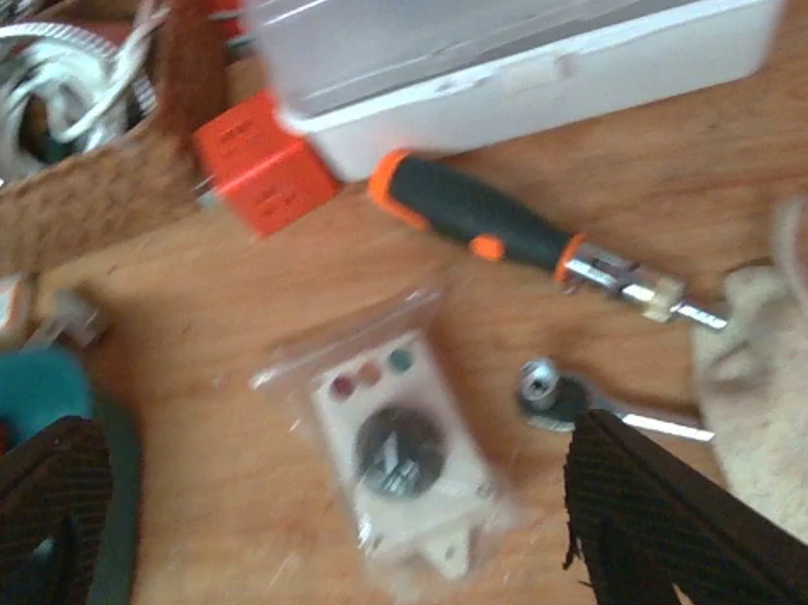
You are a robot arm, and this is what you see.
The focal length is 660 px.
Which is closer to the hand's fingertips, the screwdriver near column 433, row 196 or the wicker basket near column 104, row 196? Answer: The screwdriver.
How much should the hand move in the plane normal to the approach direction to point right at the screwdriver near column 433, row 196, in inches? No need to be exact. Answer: 2 in to the right, 3 in down.
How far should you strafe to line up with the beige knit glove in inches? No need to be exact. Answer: 7 in to the right.
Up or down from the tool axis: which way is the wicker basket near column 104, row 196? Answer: Down.
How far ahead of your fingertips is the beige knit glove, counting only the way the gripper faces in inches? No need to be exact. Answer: 5 in.
